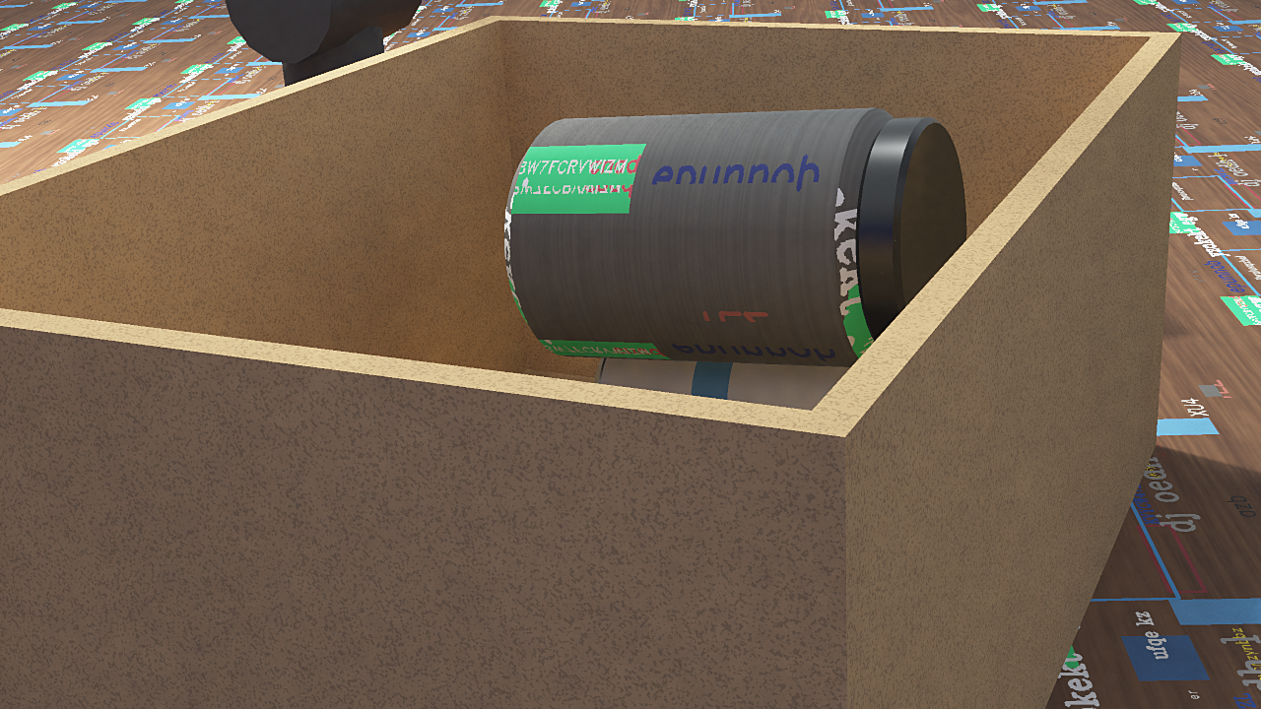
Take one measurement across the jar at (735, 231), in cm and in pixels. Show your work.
Actual size ≈ 8.5 cm
Endpoints: (735, 113), (735, 362)
Size in the image = 362 - 113 = 249 px
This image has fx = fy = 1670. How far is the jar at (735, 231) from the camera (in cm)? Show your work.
Distance from the camera = focal length * actual size / size in the image = 1670 * 8.5 / 249 = 57.0 cm
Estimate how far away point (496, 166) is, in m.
0.755
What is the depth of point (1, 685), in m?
0.425
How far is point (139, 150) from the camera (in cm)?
54.4
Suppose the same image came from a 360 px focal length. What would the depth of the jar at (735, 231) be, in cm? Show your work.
Distance from the camera = focal length * actual size / size in the image = 360 * 8.5 / 249 = 12.3 cm
